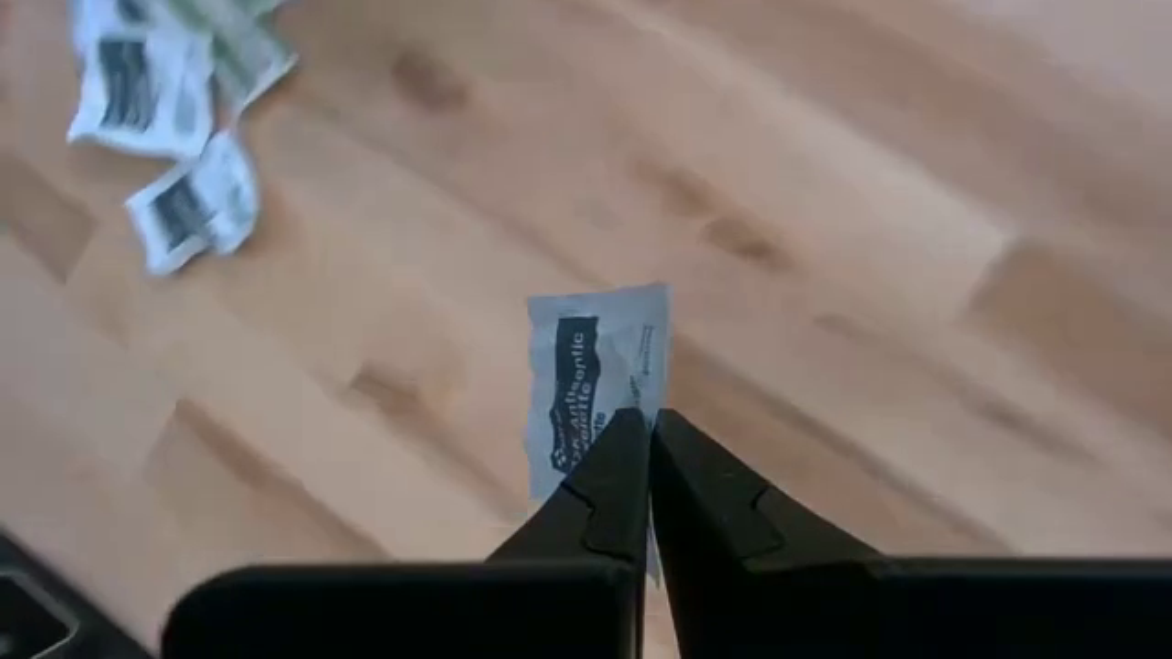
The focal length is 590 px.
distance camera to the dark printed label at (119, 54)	0.228 metres
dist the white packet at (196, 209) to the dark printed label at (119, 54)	0.068 metres
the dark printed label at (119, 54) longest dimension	0.033 metres
